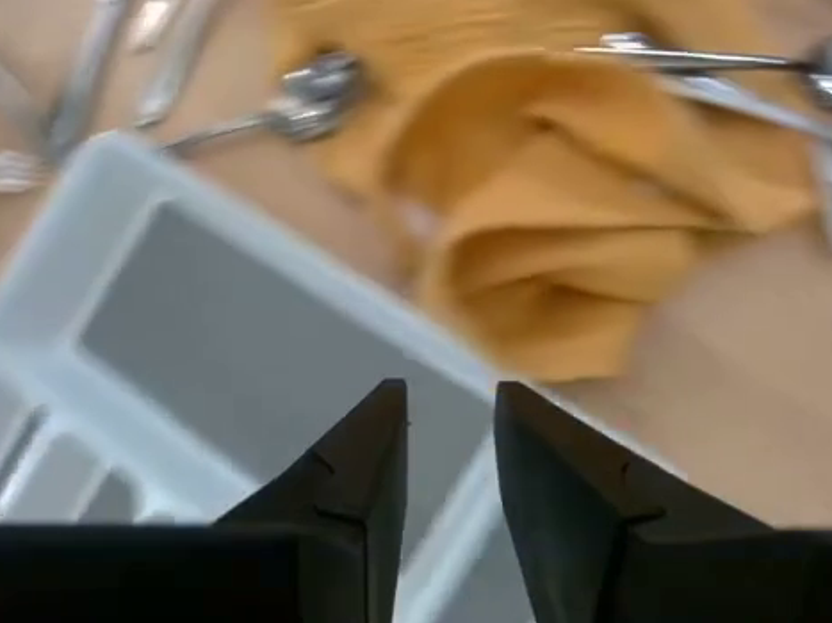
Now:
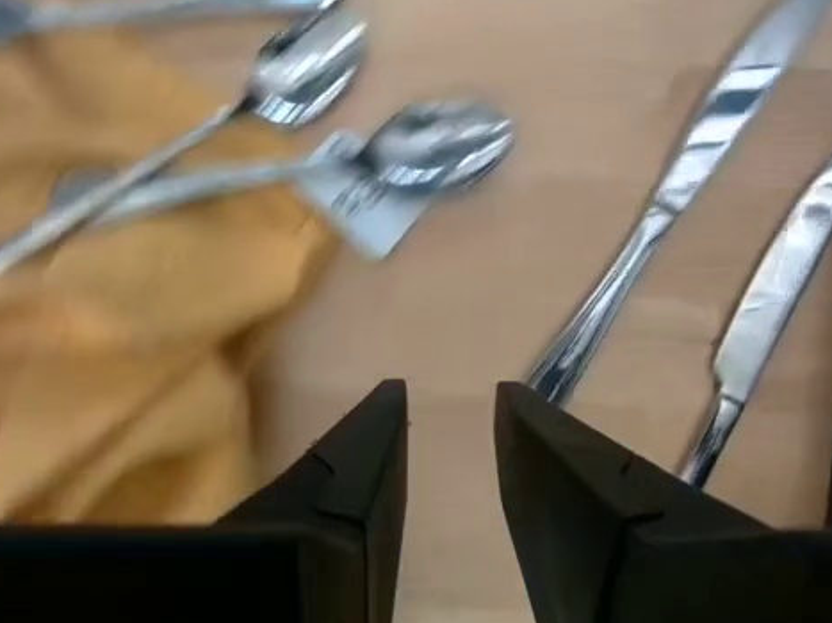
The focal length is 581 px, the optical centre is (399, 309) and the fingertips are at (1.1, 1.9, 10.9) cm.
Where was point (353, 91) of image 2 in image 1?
out of view
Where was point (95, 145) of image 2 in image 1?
[671, 12]
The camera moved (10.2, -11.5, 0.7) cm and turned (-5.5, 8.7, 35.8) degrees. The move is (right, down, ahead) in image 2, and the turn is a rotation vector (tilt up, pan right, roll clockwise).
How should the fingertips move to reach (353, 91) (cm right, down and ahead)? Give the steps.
In image 1: out of view, so can't triangulate
Depth by eye ≈ 24.8 cm
Right of the camera = (x - centre x) · depth / focal length = (353 - 399) · 24.8 / 581 = -2.0 cm
Down from the camera = (y - centre y) · depth / focal length = (91 - 309) · 24.8 / 581 = -9.3 cm
Offset = (right, down, depth) - fingertips = (-2.0, -9.3, 24.8) - (1.1, 1.9, 10.9) = (-3.1, -11.2, 13.9) cm
Between the fingers? no
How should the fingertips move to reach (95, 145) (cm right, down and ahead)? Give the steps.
In image 1: (671, 12)
Lens distortion: small
Without the rotation = (671, 12) rotated by (5.5, -8.7, -35.8) degrees = (345, -130)
Shift in y = -130 - 145 = -275 px
Pixels from centre = -130 - 309 = -439 px
Depth = (focal length · move down - pixels from centre · move ahead) / shift = (581 · (-11.5) - (-439) · 0.7) / (-275) = (-6681.5 - (-307.3)) / (-275) = -6374.2 / (-275) = 23.2 cm
Right of the camera ≈ -12.3 cm
Down from the camera ≈ -6.6 cm
Offset = (right, down, depth) - fingertips = (-12.3, -6.6, 23.2) - (1.1, 1.9, 10.9) = (-13.4, -8.5, 12.3) cm
Between the fingers? no
